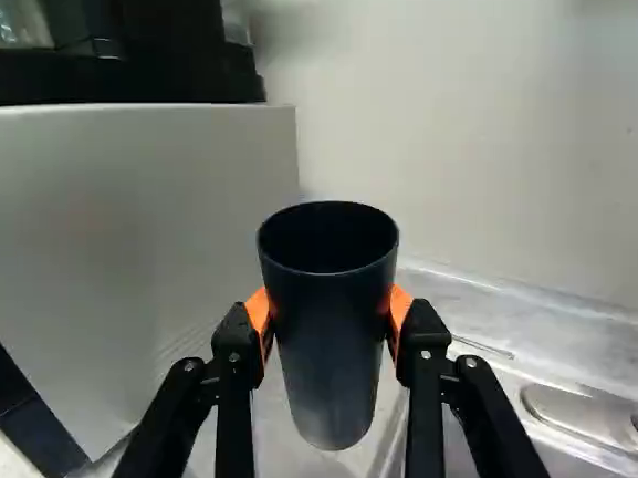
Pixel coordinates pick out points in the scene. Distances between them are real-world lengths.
Query: Any idea how far the spot at (158, 449) is from the spot at (487, 406)?
Result: 4.7 in
Query: Distance from the spot at (292, 78) to the spot at (285, 56)?
Result: 1.2 in
Query: How far off is the spot at (285, 56) from whoever took this picture?
Result: 16.7 in
Query: How far away from the viewer does the spot at (62, 69) sit?
Result: 7.6 in
